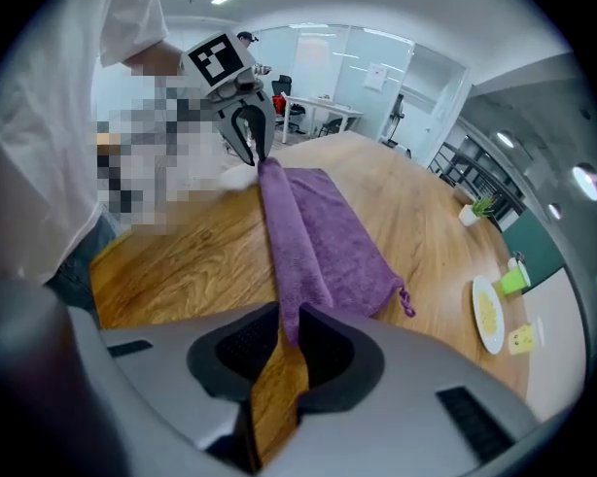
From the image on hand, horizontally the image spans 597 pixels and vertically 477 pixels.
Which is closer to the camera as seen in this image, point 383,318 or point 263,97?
point 383,318

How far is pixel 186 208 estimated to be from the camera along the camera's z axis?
0.591 feet

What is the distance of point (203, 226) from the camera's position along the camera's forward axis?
0.168 metres

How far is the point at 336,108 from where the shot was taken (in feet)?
4.908

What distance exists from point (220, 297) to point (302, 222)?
0.125 metres

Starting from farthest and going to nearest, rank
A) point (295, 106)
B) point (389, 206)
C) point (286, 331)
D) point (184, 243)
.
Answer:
1. point (295, 106)
2. point (389, 206)
3. point (184, 243)
4. point (286, 331)

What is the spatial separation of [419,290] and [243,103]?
36.6 cm

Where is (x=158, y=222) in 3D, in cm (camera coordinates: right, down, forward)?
(-19.7, -2.0, 15.7)

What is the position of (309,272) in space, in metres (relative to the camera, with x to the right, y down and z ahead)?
(0.012, 0.035, 0.148)

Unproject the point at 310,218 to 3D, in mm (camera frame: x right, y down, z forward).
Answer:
(17, -29, 202)

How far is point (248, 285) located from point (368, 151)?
22.42 inches

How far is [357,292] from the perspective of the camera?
0.148 m

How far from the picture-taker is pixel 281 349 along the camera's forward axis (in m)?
0.110

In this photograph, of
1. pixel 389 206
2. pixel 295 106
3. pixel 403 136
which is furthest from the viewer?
pixel 403 136

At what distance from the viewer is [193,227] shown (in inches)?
6.46

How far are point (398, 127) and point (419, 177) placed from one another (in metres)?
4.672

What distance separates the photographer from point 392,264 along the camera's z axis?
7.08 inches

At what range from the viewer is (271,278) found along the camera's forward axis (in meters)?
0.146

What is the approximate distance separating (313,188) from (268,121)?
0.443 feet

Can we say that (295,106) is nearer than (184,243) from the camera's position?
No

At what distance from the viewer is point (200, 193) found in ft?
0.661

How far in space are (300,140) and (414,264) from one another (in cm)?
296.9

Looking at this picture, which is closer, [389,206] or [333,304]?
[333,304]
